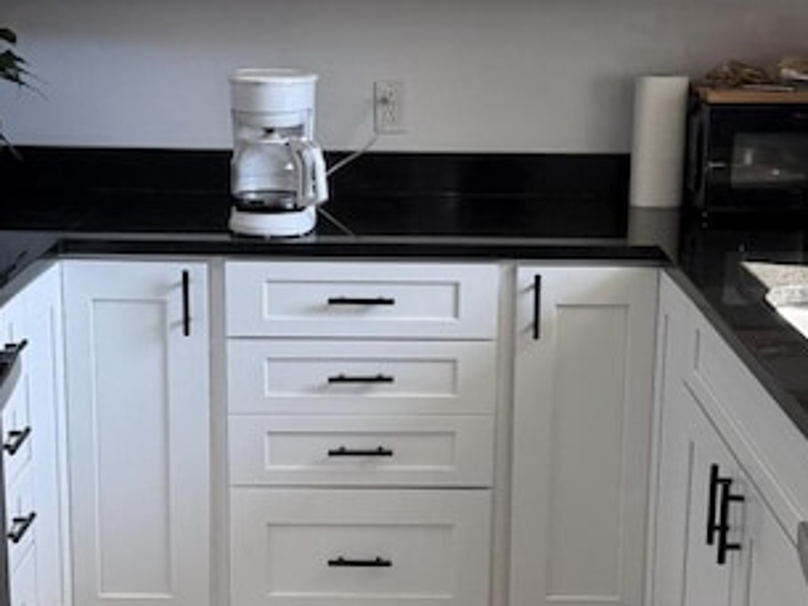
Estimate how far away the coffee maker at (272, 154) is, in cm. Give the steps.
Endpoints: (279, 71), (278, 240)
Physical size ≈ 33.6 cm
Size in the image = √((279 − 278)² + (240 − 71)²) = 169 px
Focal length ≈ 1560 px
Distance from the camera = focal length × physical size / size in the image = 1560 × 33.6 / 169 = 310.2 cm
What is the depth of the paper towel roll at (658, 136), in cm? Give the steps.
Endpoints: (662, 75), (654, 212)
Physical size ≈ 29.4 cm
Size in the image = √((662 − 654)² + (212 − 75)²) = 137 px
Distance from the camera = focal length × physical size / size in the image = 1560 × 29.4 / 137 = 334.8 cm
